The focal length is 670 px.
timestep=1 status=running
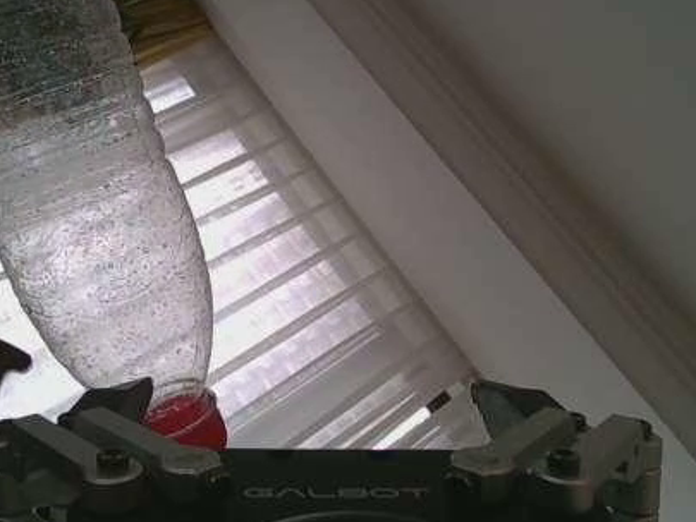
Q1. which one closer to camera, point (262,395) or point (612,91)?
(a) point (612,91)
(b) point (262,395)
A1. a

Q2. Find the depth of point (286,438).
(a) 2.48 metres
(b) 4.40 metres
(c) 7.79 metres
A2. a

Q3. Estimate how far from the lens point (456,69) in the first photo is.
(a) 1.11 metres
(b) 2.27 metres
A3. b

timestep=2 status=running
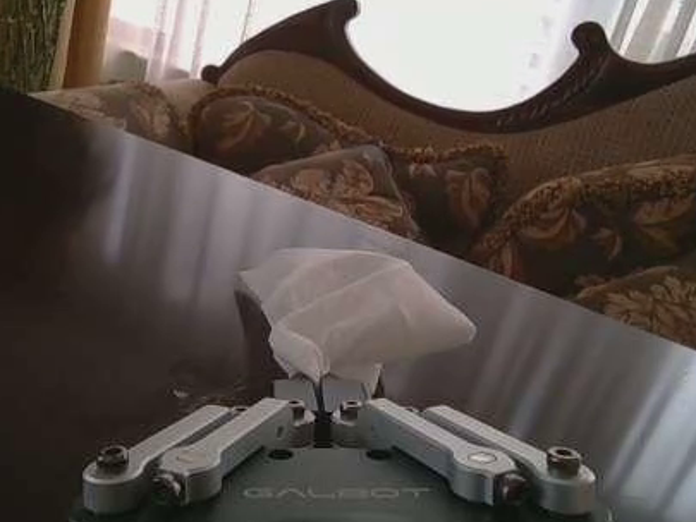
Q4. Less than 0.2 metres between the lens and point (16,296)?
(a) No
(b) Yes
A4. a

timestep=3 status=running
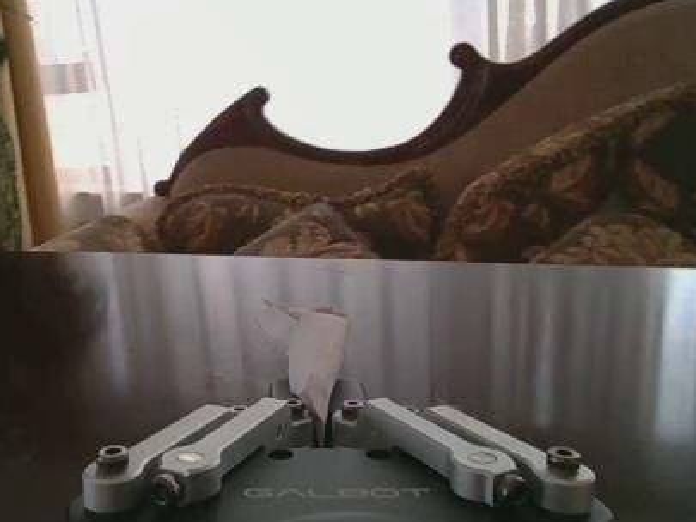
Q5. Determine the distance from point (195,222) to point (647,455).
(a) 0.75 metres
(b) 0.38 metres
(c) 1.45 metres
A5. c

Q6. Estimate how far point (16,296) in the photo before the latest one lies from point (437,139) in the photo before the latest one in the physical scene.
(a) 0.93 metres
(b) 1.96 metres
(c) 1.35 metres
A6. c

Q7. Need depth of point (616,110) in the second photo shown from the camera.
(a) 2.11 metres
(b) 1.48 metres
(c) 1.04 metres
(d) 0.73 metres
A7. b

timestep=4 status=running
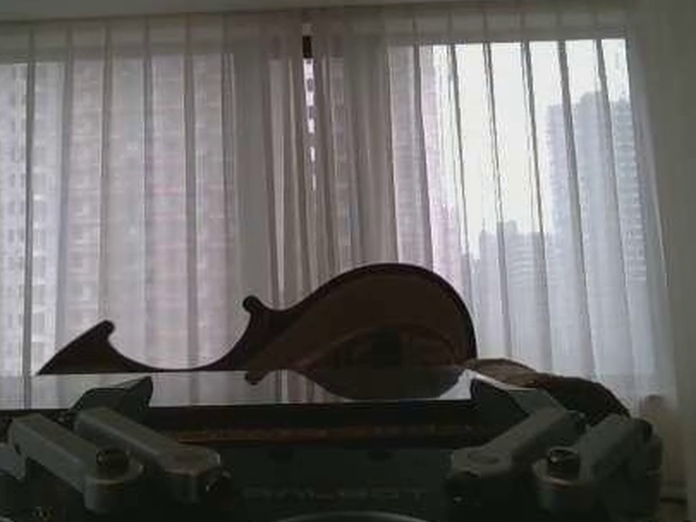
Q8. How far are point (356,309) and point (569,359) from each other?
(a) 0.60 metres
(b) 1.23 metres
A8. b

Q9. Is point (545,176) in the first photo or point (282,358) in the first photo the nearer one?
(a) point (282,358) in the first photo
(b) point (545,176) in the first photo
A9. b

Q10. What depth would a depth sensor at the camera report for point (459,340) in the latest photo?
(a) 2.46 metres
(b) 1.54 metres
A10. a

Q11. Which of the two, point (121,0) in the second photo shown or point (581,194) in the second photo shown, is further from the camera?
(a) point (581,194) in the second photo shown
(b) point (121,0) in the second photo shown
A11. b

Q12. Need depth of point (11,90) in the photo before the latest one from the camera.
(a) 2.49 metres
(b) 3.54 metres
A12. a

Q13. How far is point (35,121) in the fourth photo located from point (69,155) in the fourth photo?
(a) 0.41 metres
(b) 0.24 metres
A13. b

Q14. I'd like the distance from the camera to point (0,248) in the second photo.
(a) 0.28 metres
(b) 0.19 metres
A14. a

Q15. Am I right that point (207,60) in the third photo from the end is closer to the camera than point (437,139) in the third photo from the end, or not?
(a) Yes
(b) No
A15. b

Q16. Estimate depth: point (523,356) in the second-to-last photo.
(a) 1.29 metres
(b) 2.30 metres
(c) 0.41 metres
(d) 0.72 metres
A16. c

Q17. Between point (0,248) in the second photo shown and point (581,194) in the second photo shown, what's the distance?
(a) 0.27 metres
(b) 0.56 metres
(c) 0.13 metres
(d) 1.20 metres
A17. d

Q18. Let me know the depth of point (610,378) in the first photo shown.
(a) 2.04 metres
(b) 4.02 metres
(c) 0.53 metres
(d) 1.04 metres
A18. a

